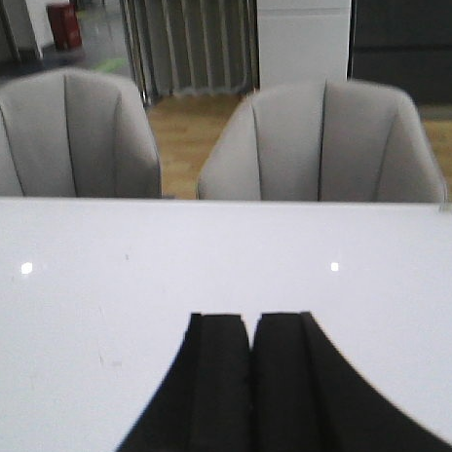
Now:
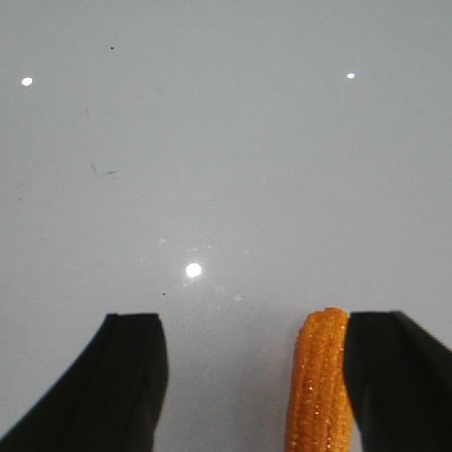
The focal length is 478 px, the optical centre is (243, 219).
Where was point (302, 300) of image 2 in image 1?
out of view
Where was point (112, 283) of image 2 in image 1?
out of view
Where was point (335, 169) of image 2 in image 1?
hidden
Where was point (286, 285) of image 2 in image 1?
out of view
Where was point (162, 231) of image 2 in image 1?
hidden
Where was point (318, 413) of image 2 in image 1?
out of view
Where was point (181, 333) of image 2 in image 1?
out of view
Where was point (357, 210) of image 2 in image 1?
hidden
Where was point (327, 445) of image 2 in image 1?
out of view
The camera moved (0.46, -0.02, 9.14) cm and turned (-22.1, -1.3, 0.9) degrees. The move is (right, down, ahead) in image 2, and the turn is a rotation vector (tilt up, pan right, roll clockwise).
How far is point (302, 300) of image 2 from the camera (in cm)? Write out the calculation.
Match in image 1: out of view, so can't triangulate
Depth: about 39.6 cm
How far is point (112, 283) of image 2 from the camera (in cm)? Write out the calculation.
Match in image 1: out of view, so can't triangulate
Depth: about 41.8 cm
